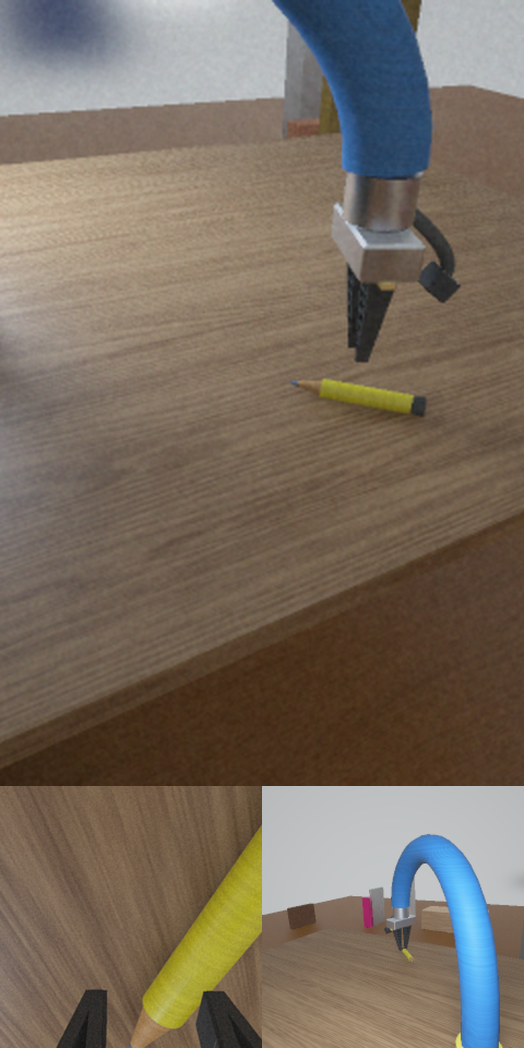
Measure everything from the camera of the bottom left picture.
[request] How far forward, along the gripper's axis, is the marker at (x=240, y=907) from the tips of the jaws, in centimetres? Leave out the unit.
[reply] 2.4
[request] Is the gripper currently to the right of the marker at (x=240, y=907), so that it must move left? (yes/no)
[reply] no
